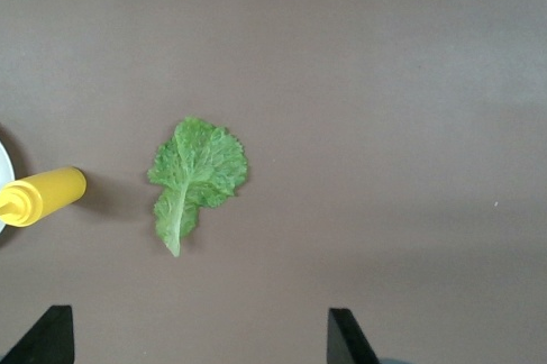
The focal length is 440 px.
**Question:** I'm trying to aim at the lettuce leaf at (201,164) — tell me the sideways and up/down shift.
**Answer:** Adjust 1.0 inches to the left and 0.3 inches up.

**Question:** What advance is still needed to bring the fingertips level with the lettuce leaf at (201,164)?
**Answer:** 15.6 inches from the fingertips.

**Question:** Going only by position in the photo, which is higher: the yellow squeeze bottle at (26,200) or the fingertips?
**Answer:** The yellow squeeze bottle at (26,200) is higher in the photo.

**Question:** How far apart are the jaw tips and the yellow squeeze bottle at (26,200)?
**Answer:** Looks like 12.8 inches.

